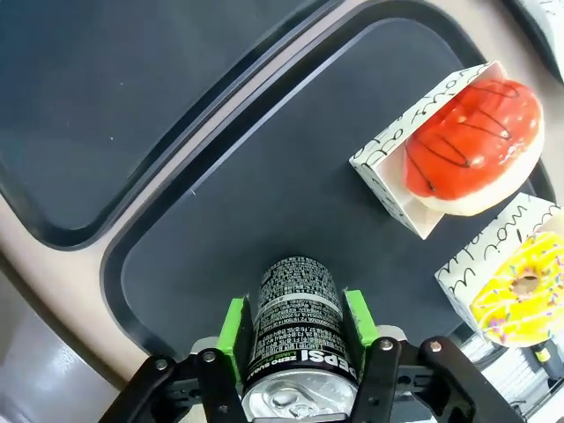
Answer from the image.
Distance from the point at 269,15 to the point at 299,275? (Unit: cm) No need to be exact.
Around 17 cm, point to point.
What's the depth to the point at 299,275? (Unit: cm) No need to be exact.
I'd estimate 17 cm.
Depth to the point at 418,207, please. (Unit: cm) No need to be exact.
16 cm, roughly.
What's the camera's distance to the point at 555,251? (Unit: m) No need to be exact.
Somewhere near 0.17 m.
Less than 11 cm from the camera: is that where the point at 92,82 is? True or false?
False
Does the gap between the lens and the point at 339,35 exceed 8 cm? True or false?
True
